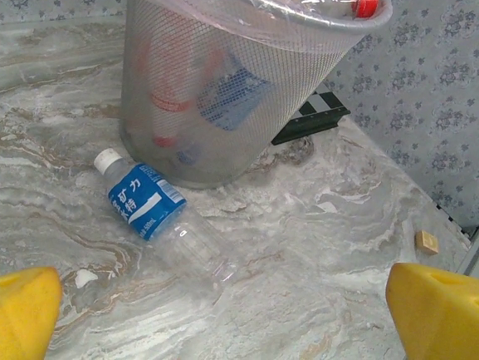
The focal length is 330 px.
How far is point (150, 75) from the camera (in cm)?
31.7
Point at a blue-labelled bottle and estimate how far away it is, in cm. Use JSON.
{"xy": [149, 204], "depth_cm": 35.0}
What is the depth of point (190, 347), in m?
0.335
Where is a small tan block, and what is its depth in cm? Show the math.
Position in the image: (426, 243)
Endpoints: (415, 242), (437, 242)
Span in pixels = 437 - 415 = 22 px
Physical span ~ 3.7 cm
Distance from the camera = focal length * physical span / span in pixels = 330 * 3.7 / 22 = 55.5 cm
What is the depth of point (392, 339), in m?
0.417
